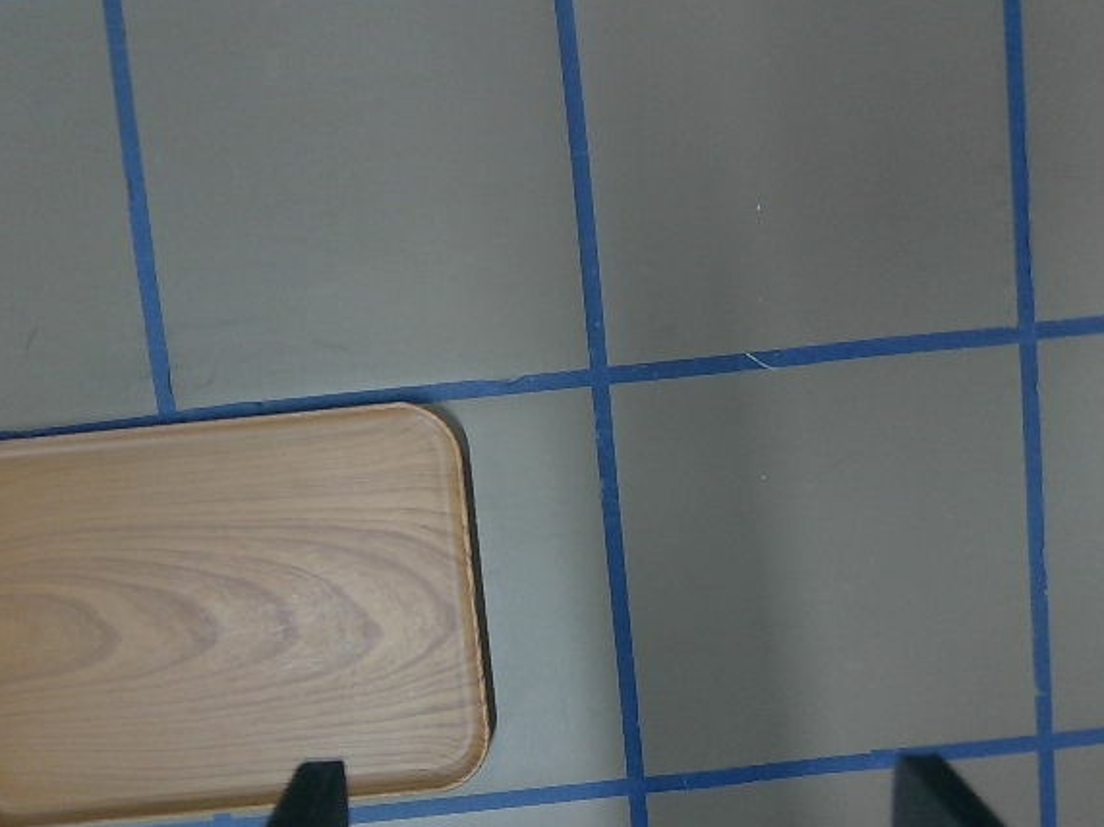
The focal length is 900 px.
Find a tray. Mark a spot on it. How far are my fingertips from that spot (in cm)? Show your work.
Where the fingertips would meet: at (614, 780), depth: about 16.0 cm
Tray: at (190, 611), depth: about 51.4 cm
Forward = object depth - fingertip depth = 51.4 - 16.0 = 35.4 cm
Right of the fingertips: about -21.5 cm
Down from the fingertips: about 3.0 cm
Distance = sqrt(forward^2 + right^2 + down^2) = sqrt(35.4^2 + (-21.5)^2 + 3.0^2) = 41.5 cm
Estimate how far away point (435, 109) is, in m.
0.49
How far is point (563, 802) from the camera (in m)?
0.53
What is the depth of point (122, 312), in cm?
49.9
